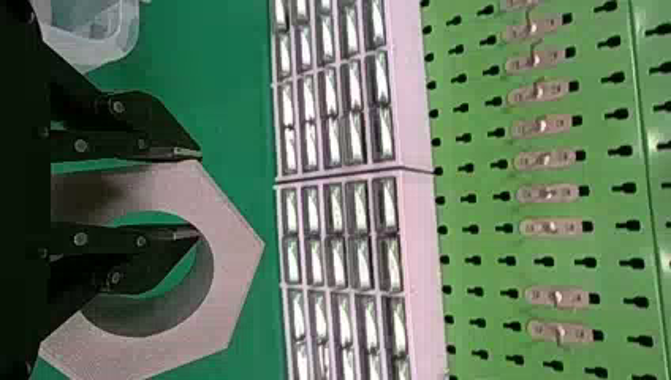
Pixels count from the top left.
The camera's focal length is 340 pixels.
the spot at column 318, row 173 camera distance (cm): 52.5
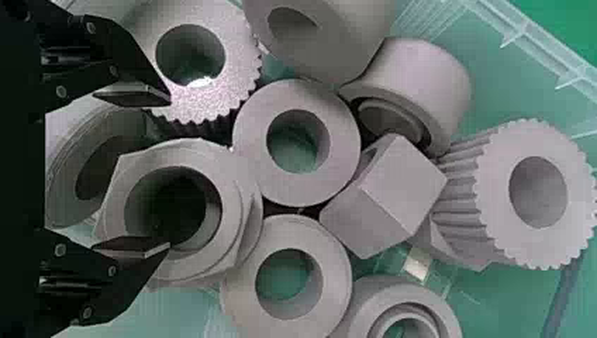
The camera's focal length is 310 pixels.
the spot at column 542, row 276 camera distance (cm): 22.9
